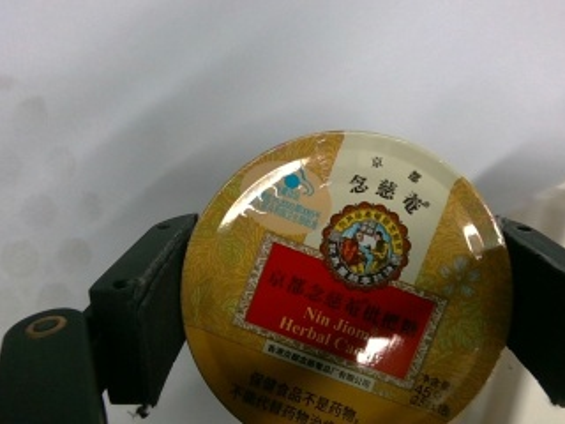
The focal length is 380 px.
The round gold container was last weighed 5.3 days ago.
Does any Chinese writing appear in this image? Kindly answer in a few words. Yes, it does.
Which has the larger depth value, point <209, 249> or point <186, 165>? point <186, 165>
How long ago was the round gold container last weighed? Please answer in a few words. 5.3 days ago
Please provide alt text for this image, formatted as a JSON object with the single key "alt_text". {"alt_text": "A round gold container with a red label is held between black gripper fingers above a pale surface."}
The round candy tin at <346, 285> — depth? 0.068 m
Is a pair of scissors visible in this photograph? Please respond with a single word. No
